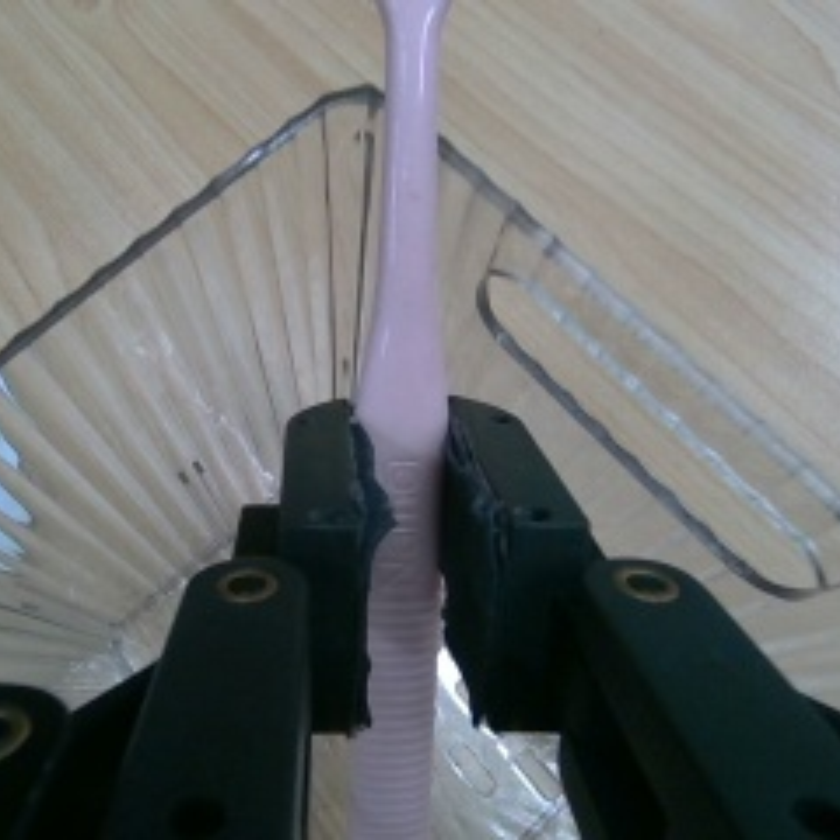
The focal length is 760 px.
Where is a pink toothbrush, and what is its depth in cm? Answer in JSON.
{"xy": [400, 379], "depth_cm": 9.0}
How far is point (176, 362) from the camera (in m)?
0.19
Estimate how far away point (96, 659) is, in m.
0.19
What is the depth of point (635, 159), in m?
0.24
